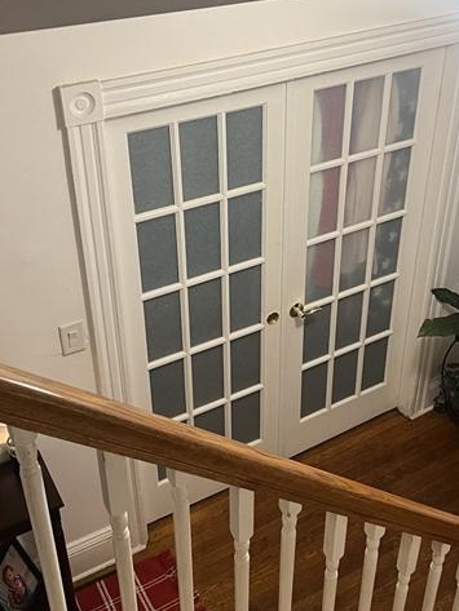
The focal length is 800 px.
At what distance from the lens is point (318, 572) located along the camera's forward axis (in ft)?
10.3

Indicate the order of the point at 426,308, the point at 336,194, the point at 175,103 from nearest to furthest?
1. the point at 175,103
2. the point at 336,194
3. the point at 426,308

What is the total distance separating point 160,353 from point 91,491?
55 centimetres

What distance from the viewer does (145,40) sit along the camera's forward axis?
2243mm

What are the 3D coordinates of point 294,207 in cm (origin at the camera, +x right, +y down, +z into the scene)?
(24, -36, 292)

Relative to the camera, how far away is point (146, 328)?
9.35ft

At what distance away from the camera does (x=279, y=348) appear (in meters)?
3.26

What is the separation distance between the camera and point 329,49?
2600 millimetres

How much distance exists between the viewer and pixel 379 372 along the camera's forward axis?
3.74 meters

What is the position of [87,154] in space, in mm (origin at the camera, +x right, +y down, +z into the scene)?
(-410, -437, 2292)

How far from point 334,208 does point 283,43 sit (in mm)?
746

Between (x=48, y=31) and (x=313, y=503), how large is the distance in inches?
56.7

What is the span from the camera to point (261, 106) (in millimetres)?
2637

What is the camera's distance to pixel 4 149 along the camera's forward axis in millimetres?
2161

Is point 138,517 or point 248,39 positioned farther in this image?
point 138,517

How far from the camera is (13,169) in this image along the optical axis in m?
2.21

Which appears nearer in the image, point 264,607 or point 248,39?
point 248,39

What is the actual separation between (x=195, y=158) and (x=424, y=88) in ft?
3.22

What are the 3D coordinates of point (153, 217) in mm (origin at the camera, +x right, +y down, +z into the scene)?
(-251, -290, 2621)

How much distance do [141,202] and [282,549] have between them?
1.49 meters

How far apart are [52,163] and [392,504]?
1389 mm

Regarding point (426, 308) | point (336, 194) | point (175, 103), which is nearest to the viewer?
point (175, 103)

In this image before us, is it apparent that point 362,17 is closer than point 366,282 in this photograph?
Yes
